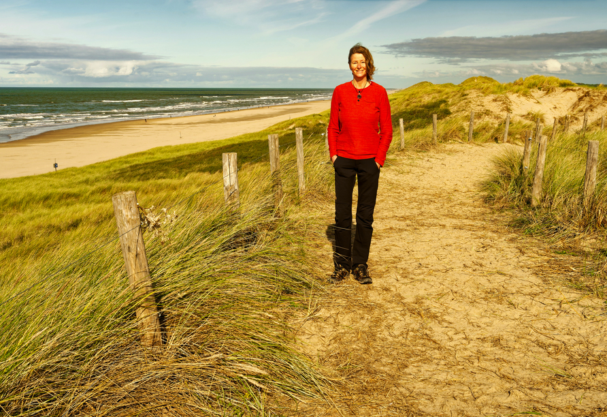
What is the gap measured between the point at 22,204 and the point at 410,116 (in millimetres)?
22353

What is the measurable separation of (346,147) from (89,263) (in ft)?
8.62

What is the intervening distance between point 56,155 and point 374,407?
27.1 meters

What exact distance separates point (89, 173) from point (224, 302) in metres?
15.9

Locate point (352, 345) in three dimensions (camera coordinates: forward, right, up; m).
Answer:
(3.31, 0.44, -1.21)

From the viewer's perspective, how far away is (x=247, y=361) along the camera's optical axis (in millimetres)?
2750

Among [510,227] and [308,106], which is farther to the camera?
[308,106]

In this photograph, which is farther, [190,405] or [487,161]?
[487,161]

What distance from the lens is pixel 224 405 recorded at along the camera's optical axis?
7.89ft

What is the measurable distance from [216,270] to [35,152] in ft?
89.8

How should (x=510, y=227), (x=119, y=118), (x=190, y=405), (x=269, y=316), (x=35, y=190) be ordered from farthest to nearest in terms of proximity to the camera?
1. (x=119, y=118)
2. (x=35, y=190)
3. (x=510, y=227)
4. (x=269, y=316)
5. (x=190, y=405)

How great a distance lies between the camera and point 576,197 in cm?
589

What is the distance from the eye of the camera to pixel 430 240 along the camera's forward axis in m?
5.84

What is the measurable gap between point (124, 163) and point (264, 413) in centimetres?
1855

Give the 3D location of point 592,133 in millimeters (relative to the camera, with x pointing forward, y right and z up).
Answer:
(13539, 10441, 2718)

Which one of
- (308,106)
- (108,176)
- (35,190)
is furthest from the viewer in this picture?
(308,106)

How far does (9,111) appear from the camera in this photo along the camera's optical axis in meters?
57.0

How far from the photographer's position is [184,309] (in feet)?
9.36

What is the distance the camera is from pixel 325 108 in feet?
206

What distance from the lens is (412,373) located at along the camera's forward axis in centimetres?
295

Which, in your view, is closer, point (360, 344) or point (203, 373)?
point (203, 373)

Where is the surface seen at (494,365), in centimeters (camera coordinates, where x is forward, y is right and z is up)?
(301, 153, -126)

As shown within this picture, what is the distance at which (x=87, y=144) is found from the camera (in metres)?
28.2
